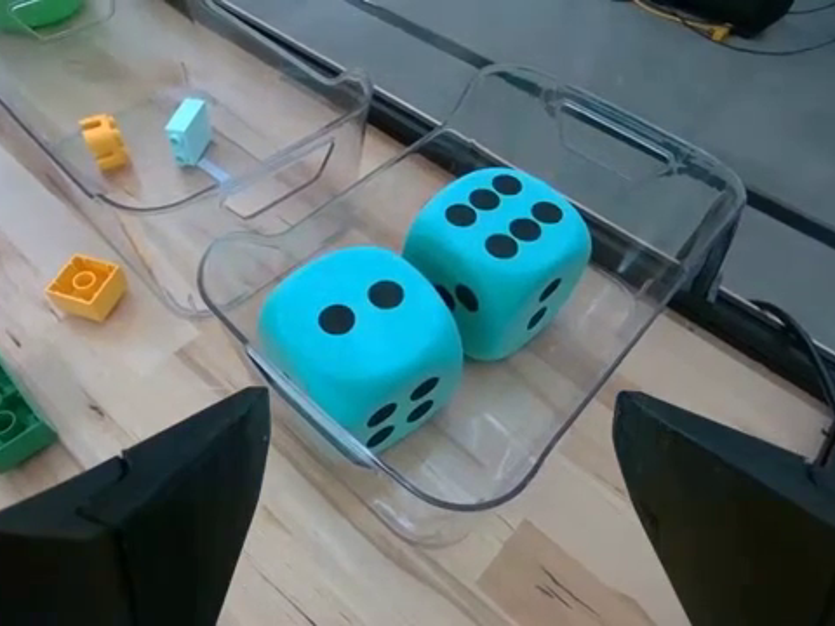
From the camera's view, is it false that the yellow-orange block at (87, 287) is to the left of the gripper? No.
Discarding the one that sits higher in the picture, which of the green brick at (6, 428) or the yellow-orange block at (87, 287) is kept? The green brick.
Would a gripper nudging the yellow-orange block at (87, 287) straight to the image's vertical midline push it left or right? Right.
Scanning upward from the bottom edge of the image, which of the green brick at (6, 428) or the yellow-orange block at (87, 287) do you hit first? The green brick.
